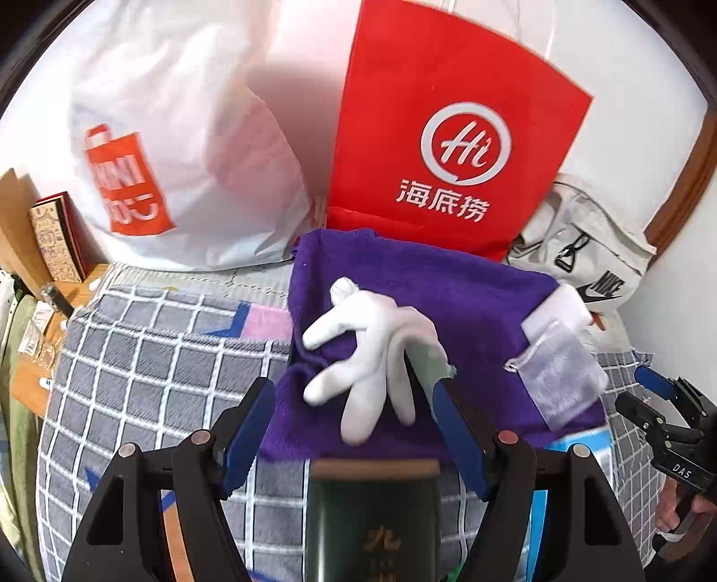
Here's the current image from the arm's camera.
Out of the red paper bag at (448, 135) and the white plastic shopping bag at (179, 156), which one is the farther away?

the red paper bag

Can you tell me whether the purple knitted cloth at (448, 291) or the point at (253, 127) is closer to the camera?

the point at (253, 127)

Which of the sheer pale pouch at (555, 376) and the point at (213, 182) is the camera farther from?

the sheer pale pouch at (555, 376)

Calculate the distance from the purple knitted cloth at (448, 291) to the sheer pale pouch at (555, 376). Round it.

0.16 meters

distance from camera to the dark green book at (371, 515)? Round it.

0.12 meters

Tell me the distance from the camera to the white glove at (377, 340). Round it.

0.18 meters

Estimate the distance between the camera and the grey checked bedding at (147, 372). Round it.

0.19 meters

